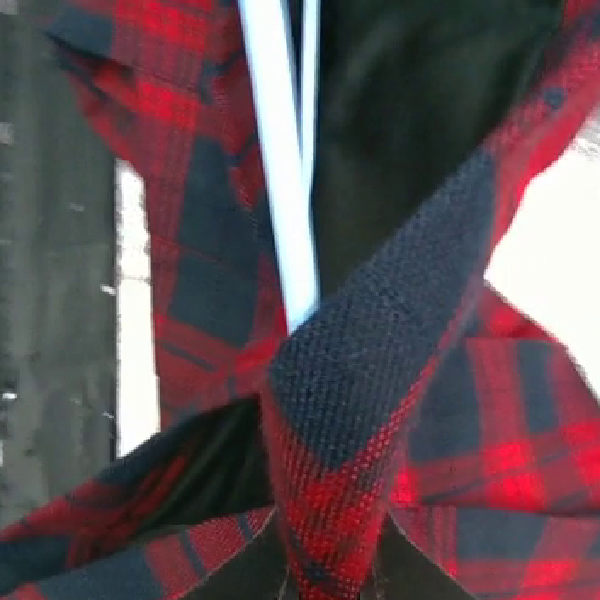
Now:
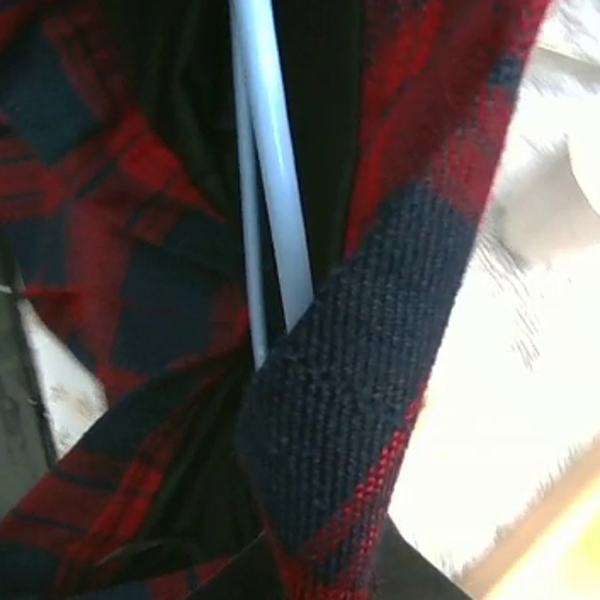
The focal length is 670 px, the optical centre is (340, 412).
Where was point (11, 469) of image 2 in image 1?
[72, 481]
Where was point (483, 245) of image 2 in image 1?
out of view
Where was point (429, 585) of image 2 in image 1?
on the gripper
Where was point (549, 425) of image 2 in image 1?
out of view
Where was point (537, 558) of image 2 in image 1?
out of view
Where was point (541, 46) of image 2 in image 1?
out of view
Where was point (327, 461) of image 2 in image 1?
moved
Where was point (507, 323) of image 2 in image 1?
out of view
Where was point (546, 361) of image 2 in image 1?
out of view
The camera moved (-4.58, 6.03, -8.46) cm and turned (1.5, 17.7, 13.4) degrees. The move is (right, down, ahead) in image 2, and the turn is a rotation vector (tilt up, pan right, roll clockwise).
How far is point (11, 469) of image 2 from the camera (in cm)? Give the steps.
In image 1: (72, 481)
Lens distortion: small
With the camera's turn undone = (72, 481) rotated by (-1.5, -17.7, -13.4) degrees = (-179, 614)
Shift in x = -179 - 11 = -190 px
Pixels from centre = -179 - 340 = -519 px
Depth = (focal length × move right - pixels from centre × move ahead) / shift = (670 × (-4.58) - (-519) × (-8.46)) / (-190) = (-3068.6 - 4390.74) / (-190) = -7459.34 / (-190) = 39.3 cm
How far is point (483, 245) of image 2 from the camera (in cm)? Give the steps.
In image 1: out of view, so can't triangulate
Estimated depth ≈ 49.8 cm
